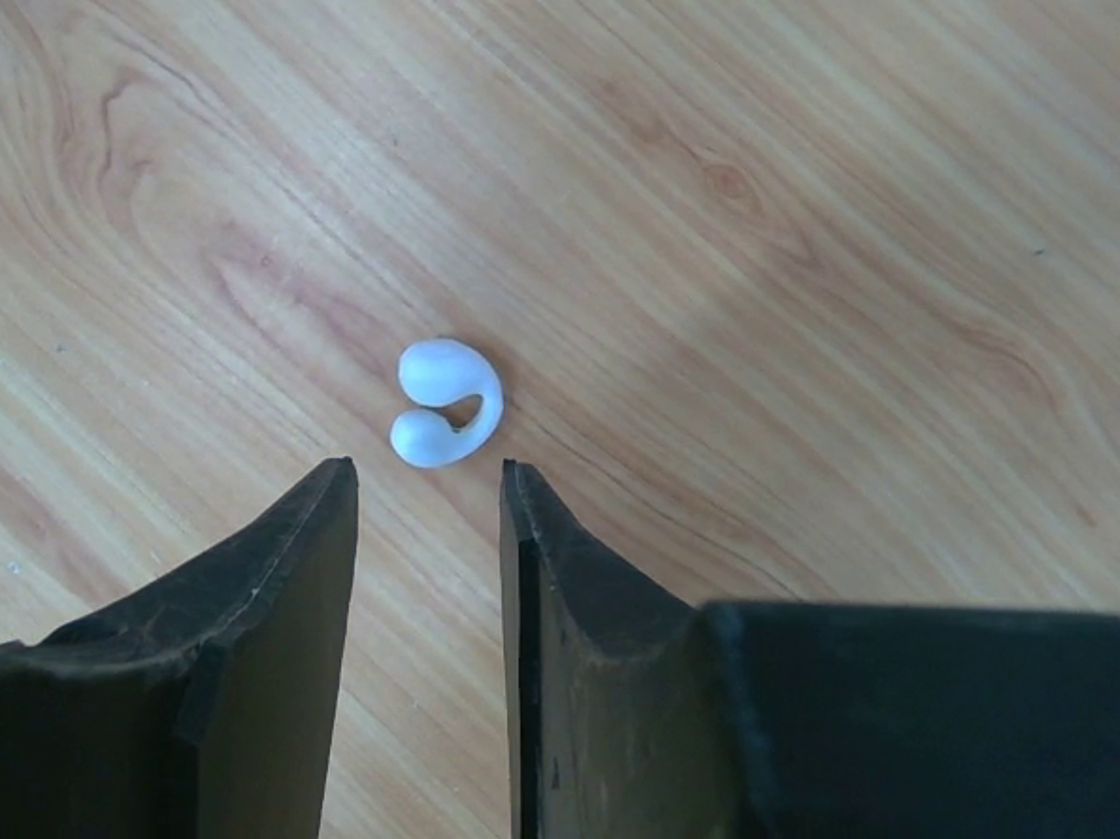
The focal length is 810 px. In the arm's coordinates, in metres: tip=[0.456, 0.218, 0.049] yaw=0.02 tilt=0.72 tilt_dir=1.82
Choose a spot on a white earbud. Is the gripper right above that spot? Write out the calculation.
White earbud: at (444, 372)
Going straight down, the gripper lands at: (447, 444)
Offset right in the image ~ 0.000 m
Offset up in the image ~ 0.016 m
Image right, in the arm's axes = (cos(yaw), sin(yaw)) = (cos(0.02), sin(0.02)) = (1.000, 0.020)
Image up, in the arm's axes = (-sin(yaw), cos(yaw)) = (-0.020, 1.000)
Move = offset right * image right + offset up * image up = 0.000 * (1.000, 0.020) + 0.016 * (-0.020, 1.000) = (0.000, 0.016) m
Target = tip + move = (0.456, 0.218) + (0.000, 0.016) = (0.456, 0.234) m
Length of the move = sqrt(0.000**2 + 0.016**2) = 0.016 m
Lined up (within 0.02 m)? 0.016 < 0.02, so yes
